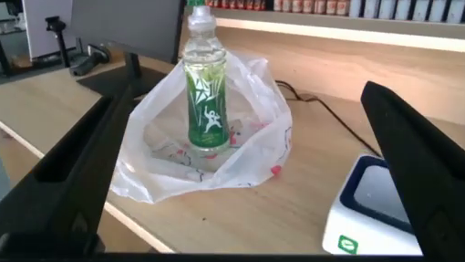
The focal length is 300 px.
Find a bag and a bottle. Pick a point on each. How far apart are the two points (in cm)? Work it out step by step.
Bag: pixel (160, 172), depth ≈ 41.3 cm
Bottle: pixel (203, 57), depth ≈ 41.9 cm
Gap in the image plane ≈ 16.8 cm
Depth gap = 41.9 − 41.3 = 0.6 cm
Straight-line distance = √(gap in the image plane² + depth gap²) = √(16.8² + 0.6²) = 16.8 cm
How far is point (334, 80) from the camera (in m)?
0.68
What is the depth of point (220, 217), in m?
0.37
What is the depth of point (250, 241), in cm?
34.0
